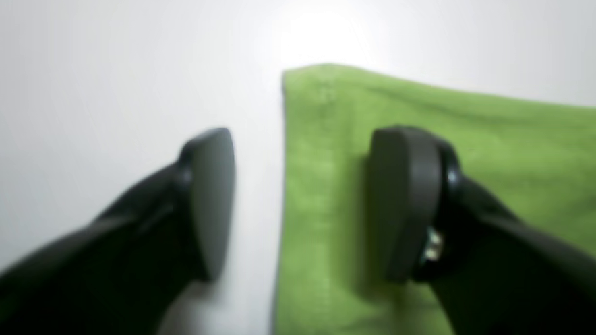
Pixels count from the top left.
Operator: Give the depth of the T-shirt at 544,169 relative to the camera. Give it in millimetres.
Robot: Approximately 135 millimetres.
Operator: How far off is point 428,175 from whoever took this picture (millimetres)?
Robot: Somewhere near 83 millimetres.
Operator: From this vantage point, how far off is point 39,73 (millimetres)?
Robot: That's 147 millimetres.
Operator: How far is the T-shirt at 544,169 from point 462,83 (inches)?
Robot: Somewhere around 1.8 inches.
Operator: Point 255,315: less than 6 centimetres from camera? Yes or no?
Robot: No.
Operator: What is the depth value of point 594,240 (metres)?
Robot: Maybe 0.133 metres.
